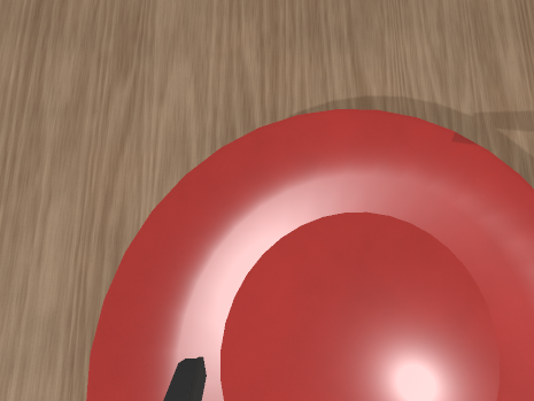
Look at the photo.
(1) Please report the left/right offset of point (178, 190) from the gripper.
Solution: Close to 74mm left.
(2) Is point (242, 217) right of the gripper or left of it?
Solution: Left, as far as I can tell.
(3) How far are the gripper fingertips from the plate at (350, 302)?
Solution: Approximately 135mm.
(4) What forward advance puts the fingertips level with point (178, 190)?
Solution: Close to 121mm.
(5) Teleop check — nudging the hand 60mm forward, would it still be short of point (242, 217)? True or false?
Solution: True.
